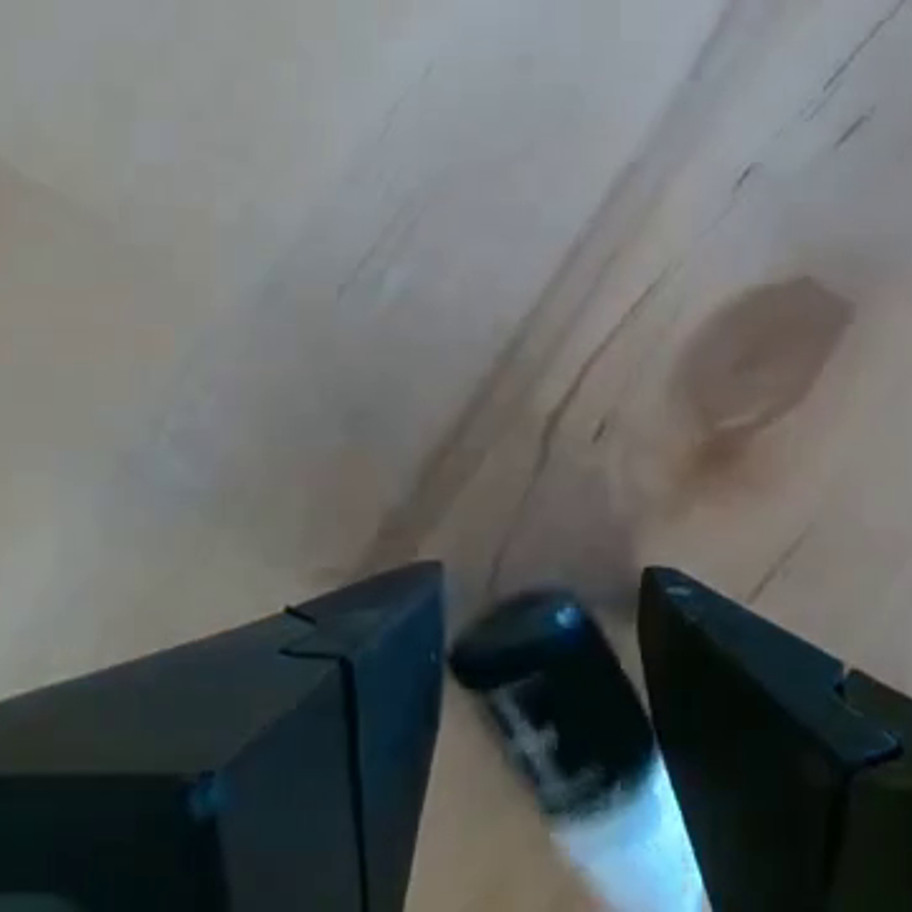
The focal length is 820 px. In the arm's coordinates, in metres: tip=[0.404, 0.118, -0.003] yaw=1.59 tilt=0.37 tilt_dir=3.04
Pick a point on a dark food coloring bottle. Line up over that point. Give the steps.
Dark food coloring bottle: at (540, 703)
Spot straight below the gripper: (555, 597)
Error right in the image ≈ -0.002 m
Error up in the image ≈ -0.013 m
Image right, in the arm's axes = (cos(yaw), sin(yaw)) = (cos(1.59), sin(1.59)) = (-0.019, 1.000)
Image up, in the arm's axes = (-sin(yaw), cos(yaw)) = (-1.000, -0.019)
Move = error right × image right + error up × image up = -0.002 × (-0.019, 1.000) + (-0.013) × (-1.000, -0.019) = (0.013, -0.002) m
Goal = tip + move = (0.404, 0.118) + (0.013, -0.002) = (0.417, 0.116) m
Distance to move = √(0.013² + (-0.002)²) = 0.013 m
Already lined up (within 0.02 m)? 0.013 < 0.02, so yes
